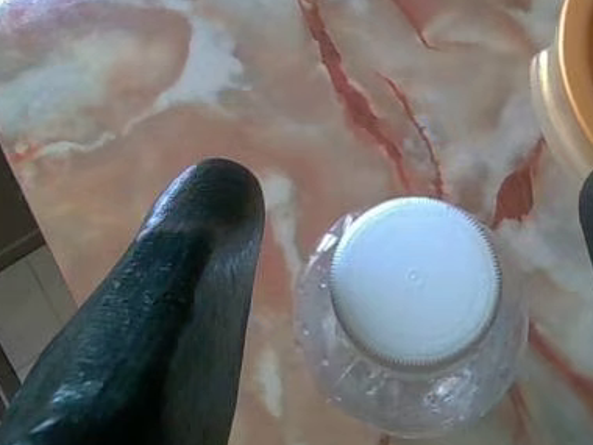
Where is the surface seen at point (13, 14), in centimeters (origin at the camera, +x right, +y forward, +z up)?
(-12.6, 29.7, 9.3)

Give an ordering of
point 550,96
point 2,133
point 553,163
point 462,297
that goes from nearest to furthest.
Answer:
point 462,297 → point 550,96 → point 553,163 → point 2,133

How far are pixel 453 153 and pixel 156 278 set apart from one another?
0.186 m

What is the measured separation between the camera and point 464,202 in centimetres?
23.1

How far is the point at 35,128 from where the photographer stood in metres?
0.275

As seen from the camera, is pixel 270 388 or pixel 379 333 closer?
pixel 379 333

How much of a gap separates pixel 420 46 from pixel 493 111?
0.042 metres

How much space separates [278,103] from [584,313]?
0.459ft

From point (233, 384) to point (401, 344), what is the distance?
3.1 centimetres

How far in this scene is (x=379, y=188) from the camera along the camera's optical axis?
0.239m

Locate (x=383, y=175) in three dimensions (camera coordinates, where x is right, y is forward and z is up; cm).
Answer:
(3.3, 24.0, 1.8)

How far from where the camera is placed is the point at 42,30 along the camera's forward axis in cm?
29.0

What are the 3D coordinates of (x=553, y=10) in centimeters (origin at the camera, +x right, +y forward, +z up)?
(10.8, 25.2, 8.9)

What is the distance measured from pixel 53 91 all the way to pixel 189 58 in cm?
5.8

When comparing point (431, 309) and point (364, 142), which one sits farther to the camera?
point (364, 142)

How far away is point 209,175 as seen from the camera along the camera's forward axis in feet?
0.323

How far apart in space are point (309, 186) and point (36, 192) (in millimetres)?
108

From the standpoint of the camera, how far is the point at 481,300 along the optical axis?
106mm

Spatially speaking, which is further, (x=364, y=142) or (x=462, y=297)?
(x=364, y=142)

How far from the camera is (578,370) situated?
0.678 ft

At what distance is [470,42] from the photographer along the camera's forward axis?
0.252 metres

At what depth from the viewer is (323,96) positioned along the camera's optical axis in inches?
10.06

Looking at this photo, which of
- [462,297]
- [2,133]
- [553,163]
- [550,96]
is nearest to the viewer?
[462,297]
